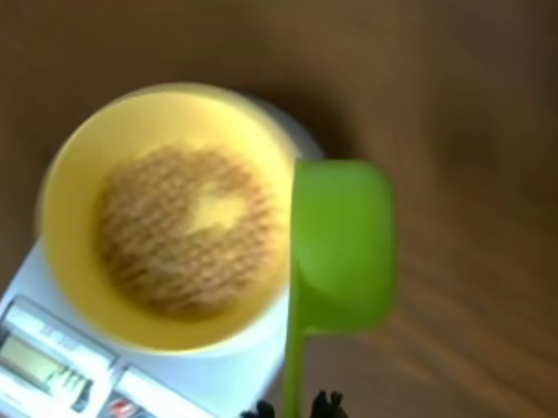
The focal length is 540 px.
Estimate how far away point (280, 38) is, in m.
0.327
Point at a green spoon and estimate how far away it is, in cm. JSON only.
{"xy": [341, 298], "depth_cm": 10.8}
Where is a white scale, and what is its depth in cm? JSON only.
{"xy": [137, 408], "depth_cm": 29.8}
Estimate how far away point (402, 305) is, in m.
0.321
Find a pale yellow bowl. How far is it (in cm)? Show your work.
Location: (176, 112)
Edges: (155, 351), (175, 84)
Apparent size = sqrt((175 - 155)**2 + (351 - 84)**2) = 268 px
Physical size ~ 12.1 cm
Distance = focal length * physical size / apparent size = 540 * 12.1 / 268 = 24.4 cm
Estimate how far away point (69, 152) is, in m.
0.240
